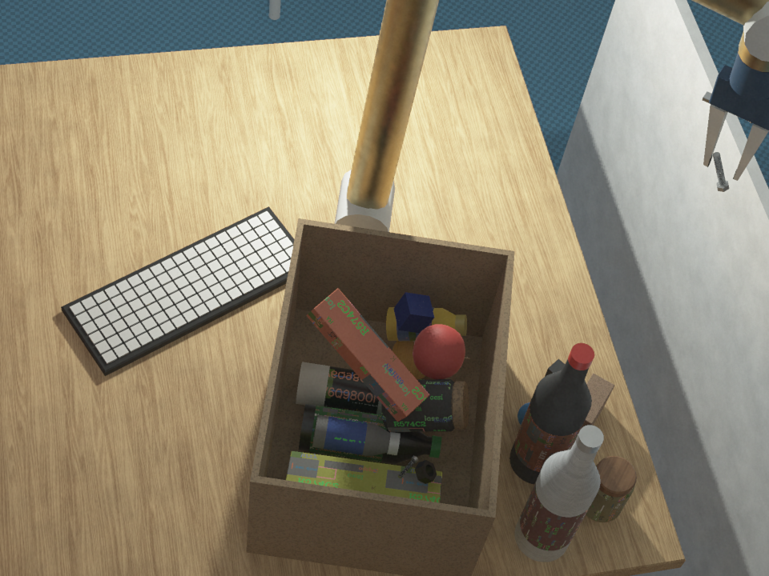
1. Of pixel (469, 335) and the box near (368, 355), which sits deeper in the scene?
pixel (469, 335)
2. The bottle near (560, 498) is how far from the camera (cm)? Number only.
173
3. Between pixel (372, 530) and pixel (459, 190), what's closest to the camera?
pixel (372, 530)
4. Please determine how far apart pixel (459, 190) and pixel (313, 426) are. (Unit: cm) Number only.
53
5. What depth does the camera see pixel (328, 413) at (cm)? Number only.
191
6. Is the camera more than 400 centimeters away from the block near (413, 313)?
No.
